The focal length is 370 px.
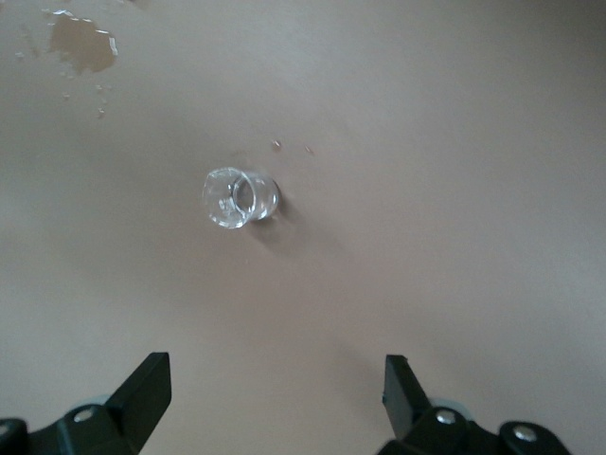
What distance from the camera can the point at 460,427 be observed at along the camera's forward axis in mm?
100

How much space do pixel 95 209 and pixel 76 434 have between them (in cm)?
37.6

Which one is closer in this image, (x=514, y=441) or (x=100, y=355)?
(x=514, y=441)

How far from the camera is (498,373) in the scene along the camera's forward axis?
0.30 meters

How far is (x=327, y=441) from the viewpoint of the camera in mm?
354

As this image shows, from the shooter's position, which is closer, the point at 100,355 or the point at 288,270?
the point at 288,270

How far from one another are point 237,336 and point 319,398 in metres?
0.10

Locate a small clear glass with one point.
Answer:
(237,197)

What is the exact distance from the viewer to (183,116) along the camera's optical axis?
0.37 m

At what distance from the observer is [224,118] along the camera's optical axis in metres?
0.36

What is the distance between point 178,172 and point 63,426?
306 millimetres

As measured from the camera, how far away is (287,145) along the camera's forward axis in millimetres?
340

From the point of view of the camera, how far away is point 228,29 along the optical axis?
348mm

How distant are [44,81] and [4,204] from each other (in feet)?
0.55

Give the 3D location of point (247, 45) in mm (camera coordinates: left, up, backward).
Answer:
(54, 174, -344)

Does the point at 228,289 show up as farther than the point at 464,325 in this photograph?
Yes

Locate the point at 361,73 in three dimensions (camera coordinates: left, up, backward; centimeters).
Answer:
(-4.8, 13.4, -31.4)

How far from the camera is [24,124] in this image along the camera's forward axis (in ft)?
1.45
